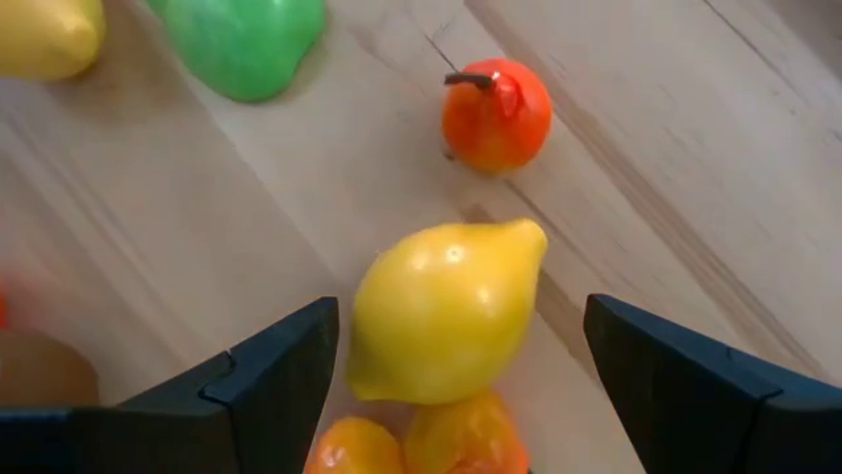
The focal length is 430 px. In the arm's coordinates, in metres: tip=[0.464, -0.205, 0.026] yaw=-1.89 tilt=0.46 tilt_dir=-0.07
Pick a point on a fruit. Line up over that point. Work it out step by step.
Fruit: at (445, 294)
Where the gripper would land: (470, 310)
Gap right in the picture: about -0.005 m
Gap up in the picture: about 0.005 m
Picture right, in the arm's axes = (cos(yaw), sin(yaw)) = (cos(-1.89), sin(-1.89)) = (-0.314, -0.949)
Picture up, in the arm's axes = (-sin(yaw), cos(yaw)) = (0.949, -0.314)
Move = gap right * picture right + gap up * picture up = -0.005 * (-0.314, -0.949) + 0.005 * (0.949, -0.314) = (0.006, 0.003) m
Target = tip + move = (0.464, -0.205) + (0.006, 0.003) = (0.470, -0.202) m
Length of the move = sqrt(0.006^2 + 0.003^2) = 0.007 m
Lined up before the move (within 0.02 m)? 0.007 < 0.02, so yes
